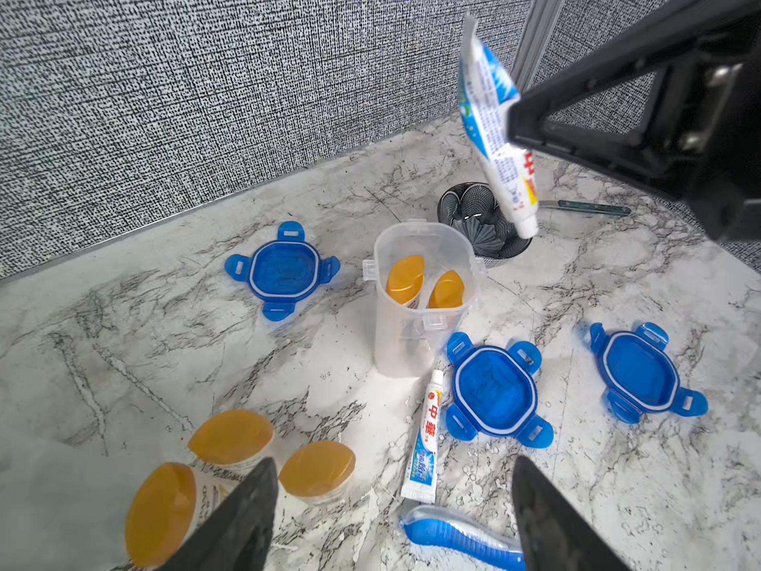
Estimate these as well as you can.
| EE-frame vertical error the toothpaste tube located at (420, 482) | Down by 16.7 centimeters |
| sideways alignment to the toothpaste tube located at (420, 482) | Right by 2.7 centimeters |
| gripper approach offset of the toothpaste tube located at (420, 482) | 10.9 centimeters |
